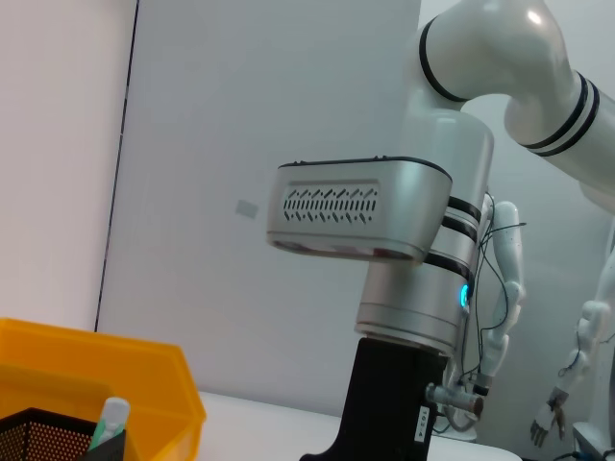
Question: Tell me how much more distant the spot at pixel (228, 61) is than the trash can at pixel (145, 385). Report lengths in inches.
Answer: Roughly 11.2 inches.

Question: which is deeper the light-capped stick at pixel (109, 423) or the spot at pixel (213, 19)
Answer: The spot at pixel (213, 19).

Question: In the actual world, the spot at pixel (228, 61) is how far from the light-capped stick at pixel (109, 423)? Report lengths in inches.
Answer: Roughly 23.4 inches.

Question: How far back from the lens is the pen holder at pixel (48, 437)? Report lengths in inches.
Answer: Roughly 14.8 inches.

Question: How far back from the lens is the spot at pixel (356, 142)? Report lengths in inches.
Answer: Roughly 31.7 inches.

Question: Where along the depth axis is the spot at pixel (28, 245), counting from the camera? Report lengths in inches.
Answer: Roughly 27.2 inches.

Question: How far does the camera sit from the spot at pixel (342, 297)? Report lengths in inches.
Answer: Roughly 31.8 inches.

Question: Please report the distance between the lens and the spot at pixel (85, 430). Report lengths in inches.
Answer: Roughly 14.6 inches.

